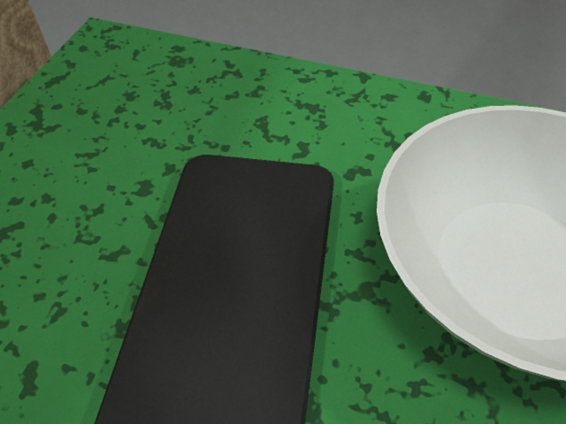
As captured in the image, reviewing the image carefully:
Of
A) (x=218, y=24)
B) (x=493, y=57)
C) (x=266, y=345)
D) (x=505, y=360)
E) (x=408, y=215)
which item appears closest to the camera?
(x=505, y=360)

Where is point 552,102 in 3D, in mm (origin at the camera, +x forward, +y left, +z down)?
(1531, -742, -303)

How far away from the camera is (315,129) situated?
0.983 feet

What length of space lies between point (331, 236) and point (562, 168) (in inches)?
4.36

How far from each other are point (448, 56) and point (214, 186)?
5.136 ft

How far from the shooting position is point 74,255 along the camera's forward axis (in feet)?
0.82

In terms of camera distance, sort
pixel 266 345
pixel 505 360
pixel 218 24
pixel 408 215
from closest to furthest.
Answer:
pixel 505 360 < pixel 266 345 < pixel 408 215 < pixel 218 24

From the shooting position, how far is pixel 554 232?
250 mm

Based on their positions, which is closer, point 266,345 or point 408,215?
point 266,345

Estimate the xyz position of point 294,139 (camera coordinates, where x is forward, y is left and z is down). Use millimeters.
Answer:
(295, -6, -39)

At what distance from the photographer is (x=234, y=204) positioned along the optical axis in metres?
0.26

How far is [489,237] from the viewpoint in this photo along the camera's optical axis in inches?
9.81

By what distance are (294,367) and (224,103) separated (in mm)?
163

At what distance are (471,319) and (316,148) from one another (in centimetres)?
11.8

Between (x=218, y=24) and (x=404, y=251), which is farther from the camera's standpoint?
(x=218, y=24)

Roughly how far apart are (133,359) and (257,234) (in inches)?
2.90

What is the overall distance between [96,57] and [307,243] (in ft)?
0.63

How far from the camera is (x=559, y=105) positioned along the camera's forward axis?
1.52 meters

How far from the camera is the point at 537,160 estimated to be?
258 mm

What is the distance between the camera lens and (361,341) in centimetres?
22.3

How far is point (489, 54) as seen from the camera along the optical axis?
166.8 cm

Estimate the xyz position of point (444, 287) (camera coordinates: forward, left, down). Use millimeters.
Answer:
(232, -67, 32)
